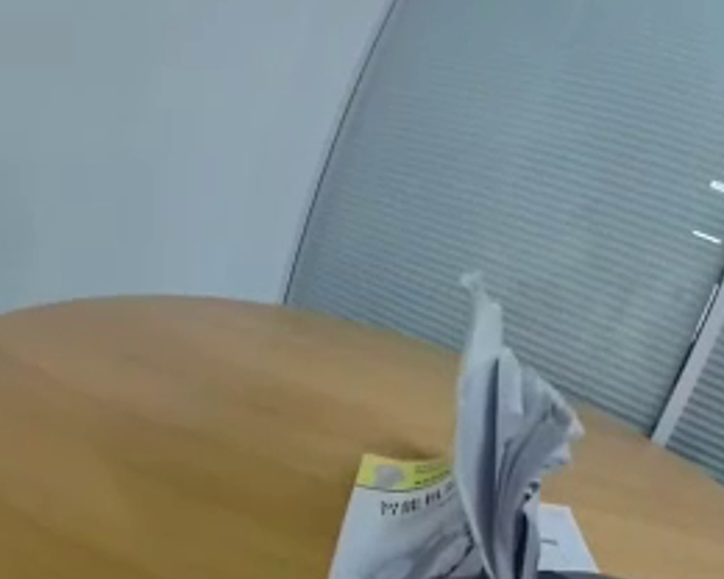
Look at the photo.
### What is the distance between the camera and point [307, 232]? Round it.
131cm

### what depth is point [196, 427] at
Round it.
33cm

### how far away is point [196, 427] from point [368, 263]
Round it.
86cm

### Please report how much more distance separates the camera from point [368, 263] than from point [694, 307]. Round it.
51cm

